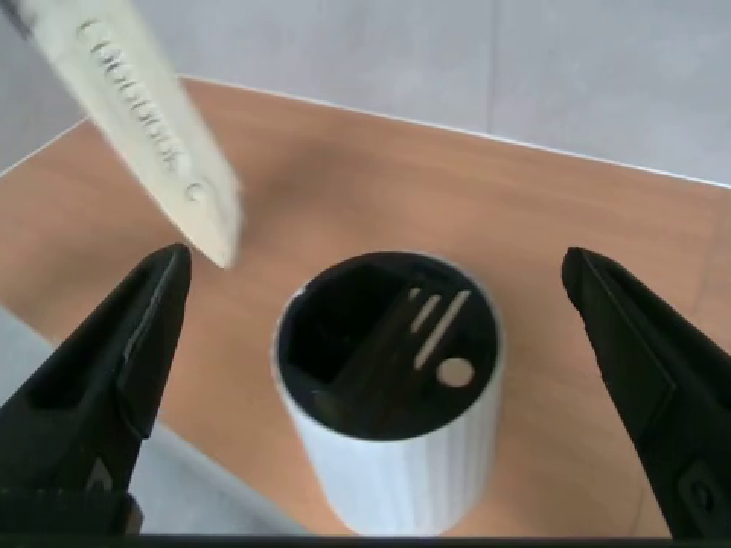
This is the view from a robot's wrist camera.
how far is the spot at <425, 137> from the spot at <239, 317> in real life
Around 40.5cm.
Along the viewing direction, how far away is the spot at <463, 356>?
Close to 30.8cm.
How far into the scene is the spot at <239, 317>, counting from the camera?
Approximately 62.4cm.
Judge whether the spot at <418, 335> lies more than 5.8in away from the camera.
Yes
